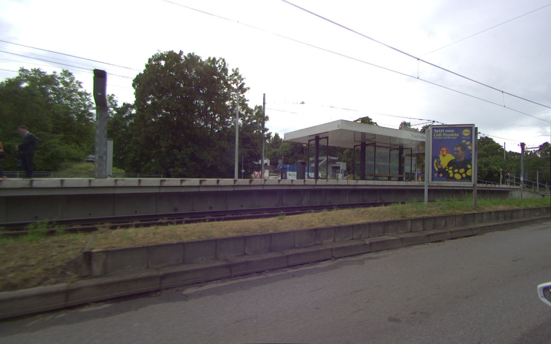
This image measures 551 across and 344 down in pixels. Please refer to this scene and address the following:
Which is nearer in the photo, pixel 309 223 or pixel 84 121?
pixel 309 223

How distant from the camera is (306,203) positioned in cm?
1227

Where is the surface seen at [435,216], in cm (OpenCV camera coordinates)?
(429, 112, 767)

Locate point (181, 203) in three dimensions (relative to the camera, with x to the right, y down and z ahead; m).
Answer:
(-3.25, 0.95, 9.53)

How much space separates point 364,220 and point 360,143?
11.8m

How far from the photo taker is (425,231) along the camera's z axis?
6.86 metres

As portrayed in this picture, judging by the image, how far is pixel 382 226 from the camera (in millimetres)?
6531

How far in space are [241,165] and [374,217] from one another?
24539mm

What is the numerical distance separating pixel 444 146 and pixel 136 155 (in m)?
28.3

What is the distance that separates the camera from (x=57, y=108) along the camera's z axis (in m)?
53.7

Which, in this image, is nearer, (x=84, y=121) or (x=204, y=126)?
(x=204, y=126)

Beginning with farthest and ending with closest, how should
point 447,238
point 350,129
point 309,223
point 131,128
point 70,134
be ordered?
point 70,134
point 131,128
point 350,129
point 447,238
point 309,223

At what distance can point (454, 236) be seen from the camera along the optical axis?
7332 mm

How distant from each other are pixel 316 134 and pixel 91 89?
34.0 ft

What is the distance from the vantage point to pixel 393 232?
6.71 meters

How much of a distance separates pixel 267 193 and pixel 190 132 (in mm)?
24308

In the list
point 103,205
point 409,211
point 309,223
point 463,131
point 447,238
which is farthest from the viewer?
point 463,131

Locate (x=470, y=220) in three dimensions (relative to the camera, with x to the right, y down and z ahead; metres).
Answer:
(5.86, 1.35, 8.57)

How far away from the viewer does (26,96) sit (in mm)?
39532

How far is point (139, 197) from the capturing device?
8900 mm

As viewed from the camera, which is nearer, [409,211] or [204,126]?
[409,211]

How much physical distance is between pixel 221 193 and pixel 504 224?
9.34m

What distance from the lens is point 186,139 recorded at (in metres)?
31.0
